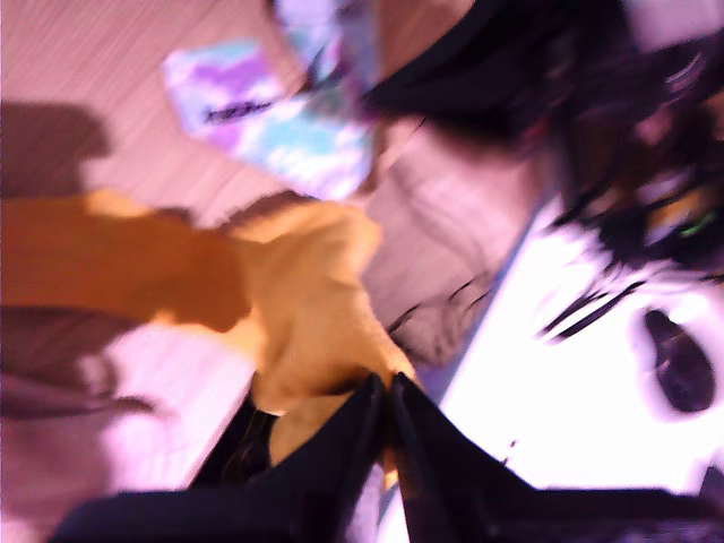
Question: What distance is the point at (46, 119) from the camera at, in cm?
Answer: around 31.9 cm

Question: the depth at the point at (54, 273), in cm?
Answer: around 30.9 cm

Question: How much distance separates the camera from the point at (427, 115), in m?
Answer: around 0.255 m

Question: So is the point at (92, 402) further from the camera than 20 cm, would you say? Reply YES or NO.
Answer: YES

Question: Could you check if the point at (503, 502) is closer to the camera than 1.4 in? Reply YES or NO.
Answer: NO

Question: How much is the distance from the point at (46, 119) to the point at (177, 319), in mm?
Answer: around 147 mm

